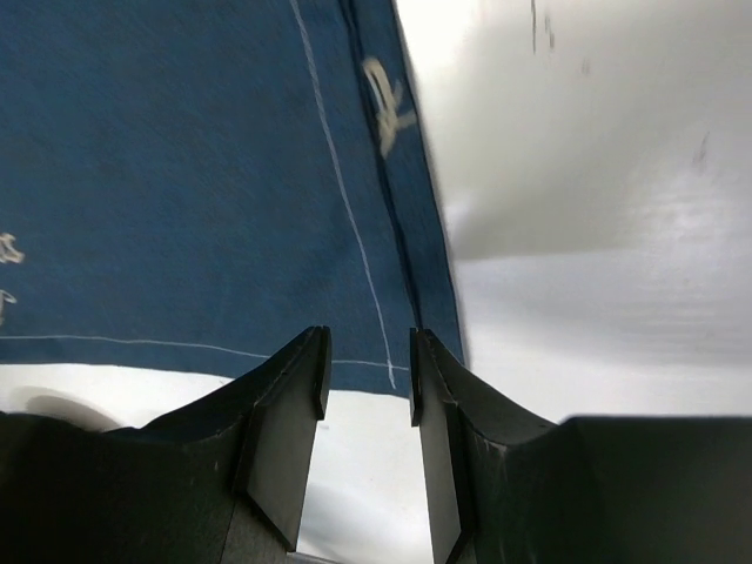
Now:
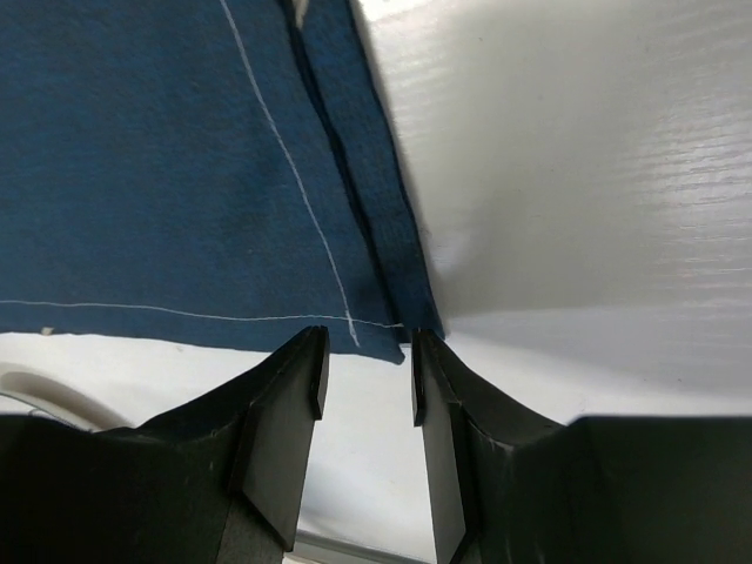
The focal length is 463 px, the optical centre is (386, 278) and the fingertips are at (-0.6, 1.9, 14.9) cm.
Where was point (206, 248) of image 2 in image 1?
[274, 302]
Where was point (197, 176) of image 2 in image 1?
[279, 248]
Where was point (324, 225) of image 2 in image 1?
[380, 292]
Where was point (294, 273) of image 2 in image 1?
[346, 327]
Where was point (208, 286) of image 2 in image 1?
[267, 332]
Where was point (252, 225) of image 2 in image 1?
[318, 287]
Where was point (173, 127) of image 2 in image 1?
[264, 211]
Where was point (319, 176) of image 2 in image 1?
[381, 257]
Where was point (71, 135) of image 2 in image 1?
[169, 207]
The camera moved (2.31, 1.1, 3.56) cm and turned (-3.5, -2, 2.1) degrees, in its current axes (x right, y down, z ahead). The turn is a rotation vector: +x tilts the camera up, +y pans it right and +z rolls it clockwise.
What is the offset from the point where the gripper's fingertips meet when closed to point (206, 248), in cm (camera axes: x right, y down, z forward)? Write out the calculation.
Match in image 1: (274, 302)
Lens distortion: small
With the camera's turn undone = (274, 302) rotated by (3.5, 2, -2.1) degrees = (292, 277)
Parallax in x = 292 - 206 = 86 px
Pixels from centre = 292 - 386 = -94 px
Depth = (focal length · move right - pixels from centre · move ahead) / parallax = (463 · 2.31 - (-94) · 3.56) / 86 = (1069.53 - (-334.64)) / 86 = 1404.17 / 86 = 16.3 cm
Right of the camera = (x - centre x) · depth / focal length = (206 - 386) · 16.3 / 463 = -6.3 cm
Down from the camera = (y - centre y) · depth / focal length = (248 - 278) · 16.3 / 463 = -1.1 cm
From the fingertips = (right, down, depth) - fingertips = (-6.3, -1.1, 16.3) - (-0.6, 1.9, 14.9) = (-5.7, -3.0, 1.4) cm
Is that point where the fingertips would close? no
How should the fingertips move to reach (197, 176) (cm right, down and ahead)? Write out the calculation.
Match in image 1: (279, 248)
Lens distortion: small
With the camera's turn undone = (279, 248) rotated by (3.5, 2, -2.1) degrees = (294, 223)
Parallax in x = 294 - 197 = 97 px
Pixels from centre = 294 - 386 = -92 px
Depth = (focal length · move right - pixels from centre · move ahead) / parallax = (463 · 2.31 - (-92) · 3.56) / 97 = (1069.53 - (-327.52)) / 97 = 1397.05 / 97 = 14.4 cm
Right of the camera = (x - centre x) · depth / focal length = (197 - 386) · 14.4 / 463 = -5.9 cm
Down from the camera = (y - centre y) · depth / focal length = (176 - 278) · 14.4 / 463 = -3.2 cm
From the fingertips = (right, down, depth) - fingertips = (-5.9, -3.2, 14.4) - (-0.6, 1.9, 14.9) = (-5.3, -5.1, -0.5) cm
Is that point where the fingertips would close? no
